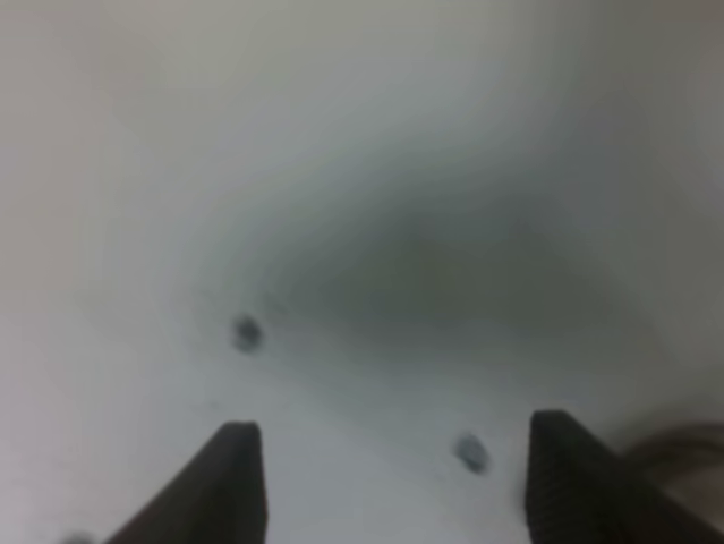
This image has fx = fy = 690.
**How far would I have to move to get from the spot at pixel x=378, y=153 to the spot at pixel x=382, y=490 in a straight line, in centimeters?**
Just about 9.5 cm.

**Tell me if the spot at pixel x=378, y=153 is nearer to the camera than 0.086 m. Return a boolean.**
false

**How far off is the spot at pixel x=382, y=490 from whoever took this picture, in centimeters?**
The camera is 19.6 cm from the spot at pixel x=382, y=490.

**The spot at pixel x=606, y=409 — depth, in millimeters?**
Roughly 206 mm from the viewpoint.

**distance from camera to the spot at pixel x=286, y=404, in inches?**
7.5 in from the camera.

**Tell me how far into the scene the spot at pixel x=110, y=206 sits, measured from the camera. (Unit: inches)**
That's 7.2 in.

